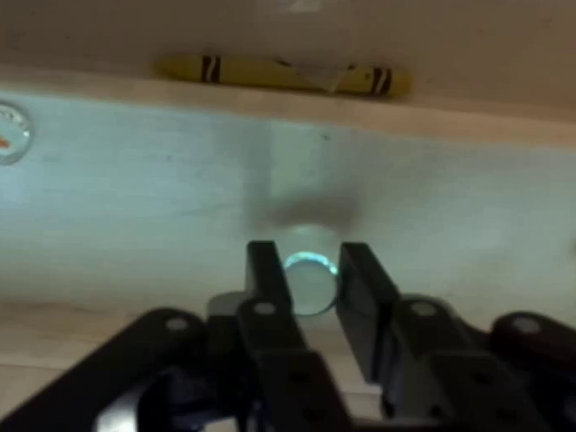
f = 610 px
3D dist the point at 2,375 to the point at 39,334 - 17 mm
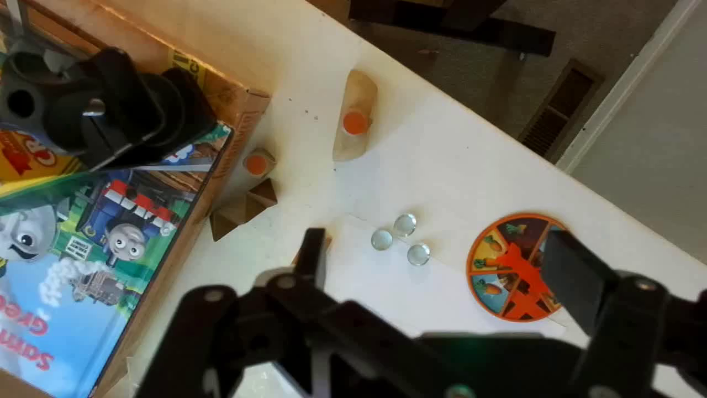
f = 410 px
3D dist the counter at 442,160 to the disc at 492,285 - 117 mm
